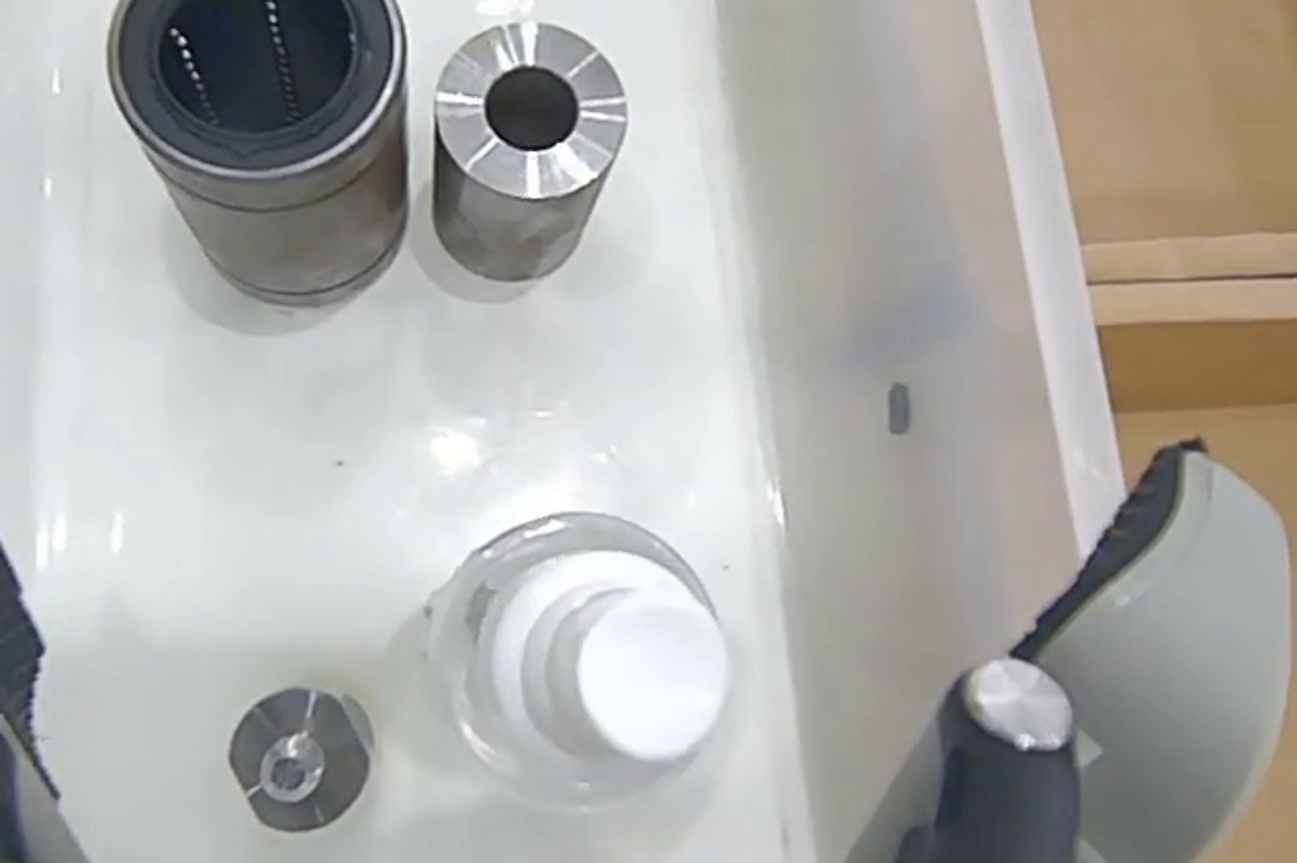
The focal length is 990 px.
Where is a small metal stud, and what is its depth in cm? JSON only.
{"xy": [299, 759], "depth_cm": 16.7}
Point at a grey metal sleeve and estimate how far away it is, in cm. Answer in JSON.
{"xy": [528, 152], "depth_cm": 19.1}
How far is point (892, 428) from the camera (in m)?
0.19
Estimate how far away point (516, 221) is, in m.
0.20
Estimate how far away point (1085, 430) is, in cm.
13.9
